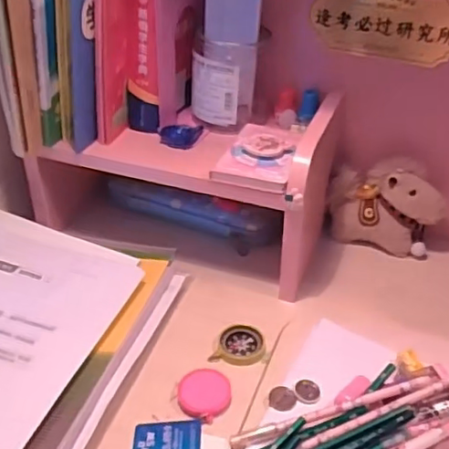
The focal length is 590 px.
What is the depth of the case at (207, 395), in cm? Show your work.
Edge pixels: (176, 395), (231, 395)
Actual span ≈ 4.8 cm
Span in the image = 231 − 176 = 55 px
Depth = focal length × actual span ÷ span in the image = 590 × 4.8 ÷ 55 = 51.5 cm
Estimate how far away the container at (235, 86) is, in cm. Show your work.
Edge pixels: (260, 28), (241, 127)
Actual span ≈ 11.1 cm
Span in the image = √((260 − 241)² + (127 − 28)²) = 101 px
Depth = focal length × actual span ÷ span in the image = 590 × 11.1 ÷ 101 = 64.8 cm
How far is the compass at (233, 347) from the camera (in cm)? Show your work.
Edge pixels: (211, 354), (265, 354)
Actual span ≈ 5.2 cm
Span in the image = 265 − 211 = 54 px
Depth = focal length × actual span ÷ span in the image = 590 × 5.2 ÷ 54 = 56.8 cm
